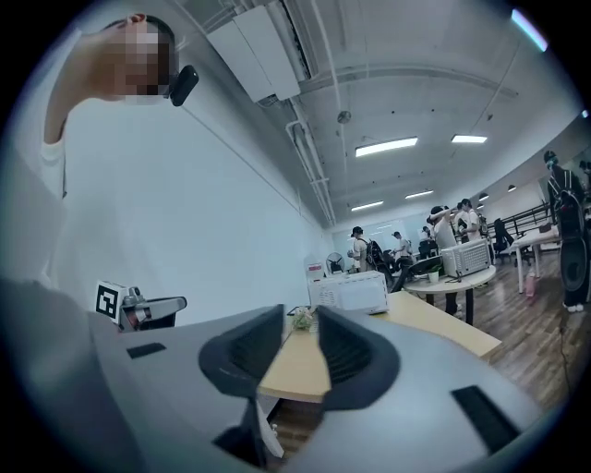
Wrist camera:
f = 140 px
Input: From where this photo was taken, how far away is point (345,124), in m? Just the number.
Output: 2.301
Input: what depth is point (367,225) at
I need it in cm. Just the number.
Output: 526.0
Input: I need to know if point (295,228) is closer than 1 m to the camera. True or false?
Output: False.
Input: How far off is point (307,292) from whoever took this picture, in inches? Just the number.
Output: 82.5
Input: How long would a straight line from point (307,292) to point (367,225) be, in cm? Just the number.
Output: 434.8
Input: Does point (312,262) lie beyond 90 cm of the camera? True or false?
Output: True.
